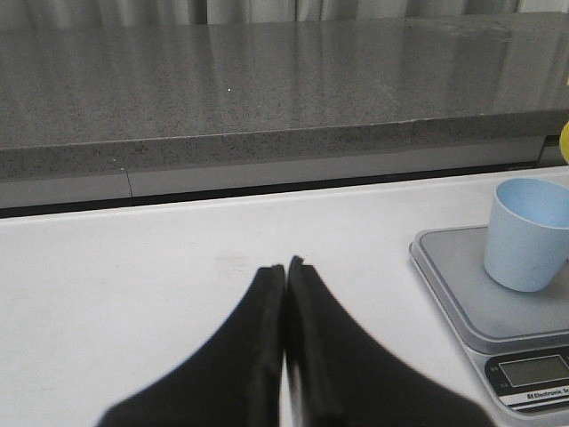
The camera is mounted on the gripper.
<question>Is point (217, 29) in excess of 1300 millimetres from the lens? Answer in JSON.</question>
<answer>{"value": false}</answer>
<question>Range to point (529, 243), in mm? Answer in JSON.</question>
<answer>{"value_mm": 361}</answer>
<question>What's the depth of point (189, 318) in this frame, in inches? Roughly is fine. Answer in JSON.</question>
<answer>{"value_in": 17}</answer>
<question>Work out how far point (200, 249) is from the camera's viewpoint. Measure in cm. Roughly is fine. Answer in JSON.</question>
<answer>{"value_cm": 50}</answer>
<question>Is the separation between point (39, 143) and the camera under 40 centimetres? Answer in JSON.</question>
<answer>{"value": false}</answer>
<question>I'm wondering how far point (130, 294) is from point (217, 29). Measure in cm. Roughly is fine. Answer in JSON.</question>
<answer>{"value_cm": 74}</answer>
